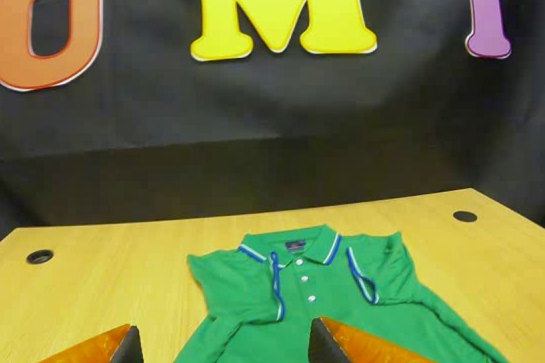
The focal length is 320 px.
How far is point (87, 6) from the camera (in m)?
0.47
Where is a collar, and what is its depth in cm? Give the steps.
Location: (321, 237)
Opposite edges: (239, 245), (339, 245)
Size in the image = 339 − 239 = 100 px
Actual size ≈ 17.3 cm
Depth = focal length × actual size ÷ size in the image = 320 × 17.3 ÷ 100 = 55.4 cm
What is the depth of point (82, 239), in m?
0.61
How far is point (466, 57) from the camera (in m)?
0.52
